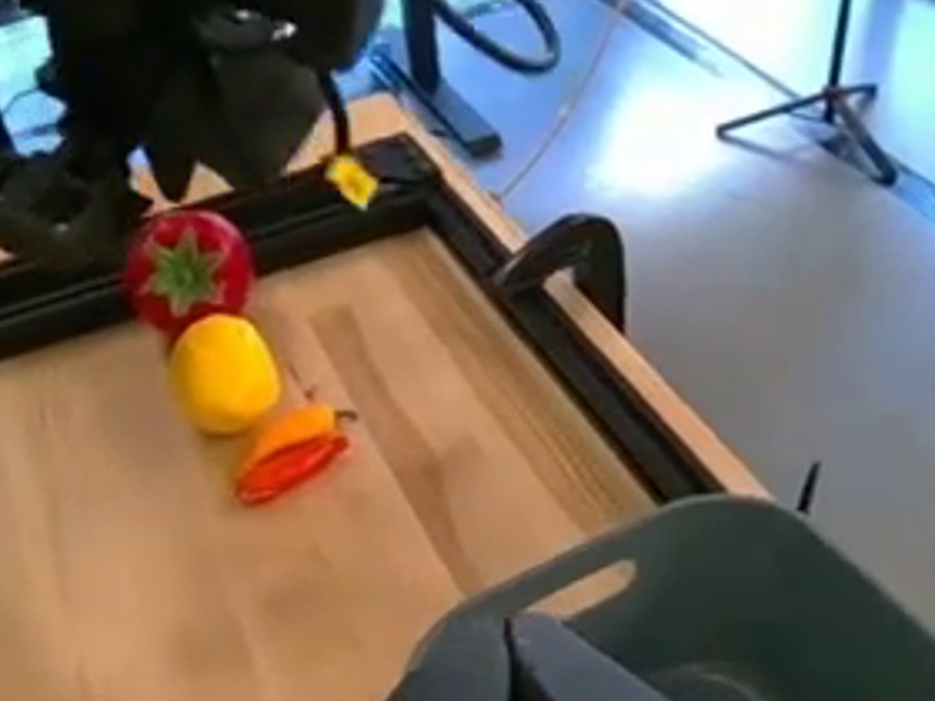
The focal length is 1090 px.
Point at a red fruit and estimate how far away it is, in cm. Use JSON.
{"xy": [188, 258], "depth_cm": 55.8}
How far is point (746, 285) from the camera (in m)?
2.071
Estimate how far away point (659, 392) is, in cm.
50.4
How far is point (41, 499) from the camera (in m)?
0.521
